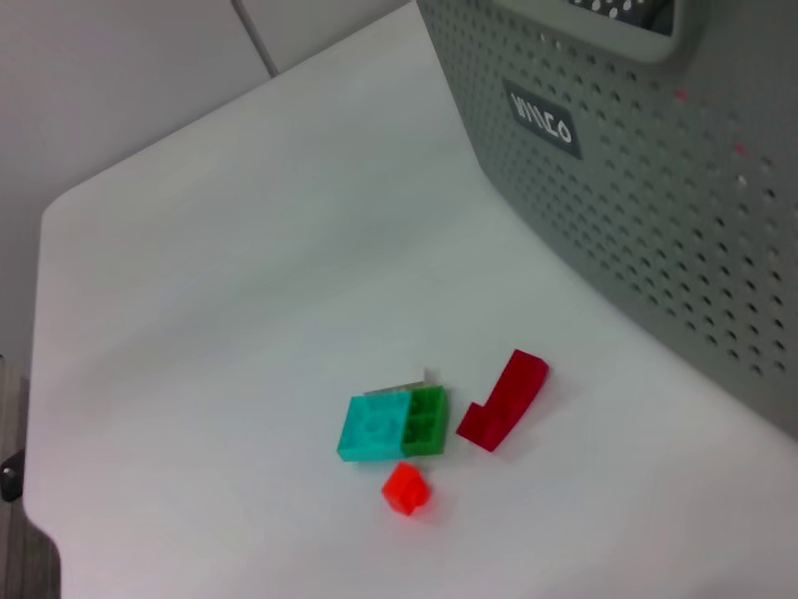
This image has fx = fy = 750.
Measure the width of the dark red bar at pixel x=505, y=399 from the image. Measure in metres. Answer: 0.017 metres
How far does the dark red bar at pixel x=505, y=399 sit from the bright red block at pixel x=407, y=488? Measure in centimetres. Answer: 5.7 centimetres
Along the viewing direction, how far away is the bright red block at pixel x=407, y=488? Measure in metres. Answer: 0.313 metres
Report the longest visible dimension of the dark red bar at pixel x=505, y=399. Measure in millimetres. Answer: 48 millimetres
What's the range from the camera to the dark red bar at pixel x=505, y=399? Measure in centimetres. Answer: 32.9 centimetres
